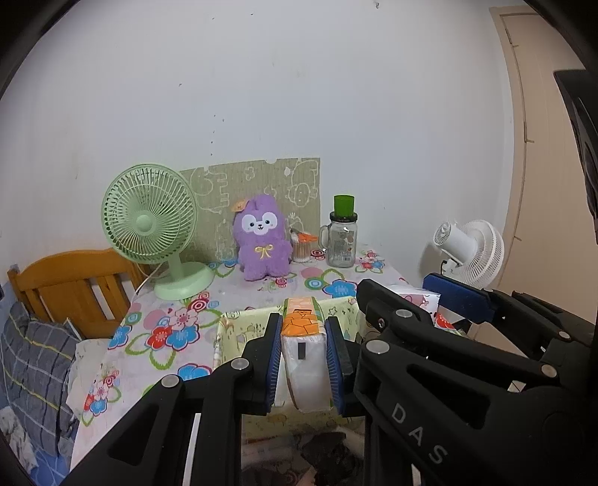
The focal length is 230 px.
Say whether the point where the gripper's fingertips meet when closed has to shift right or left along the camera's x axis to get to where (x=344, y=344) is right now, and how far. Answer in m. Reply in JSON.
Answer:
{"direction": "right", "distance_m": 0.018}

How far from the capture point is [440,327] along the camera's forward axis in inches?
15.15

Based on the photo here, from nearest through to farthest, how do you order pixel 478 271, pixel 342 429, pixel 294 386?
1. pixel 294 386
2. pixel 342 429
3. pixel 478 271

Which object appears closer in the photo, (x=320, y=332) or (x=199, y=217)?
(x=320, y=332)

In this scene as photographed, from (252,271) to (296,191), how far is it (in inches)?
10.32

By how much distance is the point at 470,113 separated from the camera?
2.026 feet

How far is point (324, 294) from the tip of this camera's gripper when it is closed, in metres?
0.39

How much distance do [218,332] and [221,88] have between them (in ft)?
1.95

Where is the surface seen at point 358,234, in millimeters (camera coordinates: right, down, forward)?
(191, -90, 747)

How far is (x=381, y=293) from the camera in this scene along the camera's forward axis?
109mm

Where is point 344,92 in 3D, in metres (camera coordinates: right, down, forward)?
(0.126, -0.495, 0.533)

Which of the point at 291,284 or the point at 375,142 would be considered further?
the point at 375,142

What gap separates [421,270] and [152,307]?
97.1 cm

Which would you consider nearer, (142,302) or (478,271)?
(142,302)

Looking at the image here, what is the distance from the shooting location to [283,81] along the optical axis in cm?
48.8

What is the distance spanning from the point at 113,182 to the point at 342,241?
549mm

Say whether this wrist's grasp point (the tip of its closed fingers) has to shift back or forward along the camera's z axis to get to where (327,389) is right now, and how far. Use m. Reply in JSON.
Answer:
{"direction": "back", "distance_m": 0.028}

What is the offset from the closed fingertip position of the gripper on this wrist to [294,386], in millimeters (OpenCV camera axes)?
(-3, 26, -29)

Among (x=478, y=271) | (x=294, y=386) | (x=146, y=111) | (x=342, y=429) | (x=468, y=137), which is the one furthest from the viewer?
(x=468, y=137)

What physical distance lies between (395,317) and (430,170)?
2.741 ft

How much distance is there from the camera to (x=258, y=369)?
0.243 feet

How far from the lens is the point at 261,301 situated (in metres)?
0.49

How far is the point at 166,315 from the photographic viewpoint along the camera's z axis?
1.450ft

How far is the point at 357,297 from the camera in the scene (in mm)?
130

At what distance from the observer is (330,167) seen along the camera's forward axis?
0.63 metres

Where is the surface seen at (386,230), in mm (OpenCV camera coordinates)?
(296, -109, 763)

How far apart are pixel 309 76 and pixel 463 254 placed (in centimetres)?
75.2
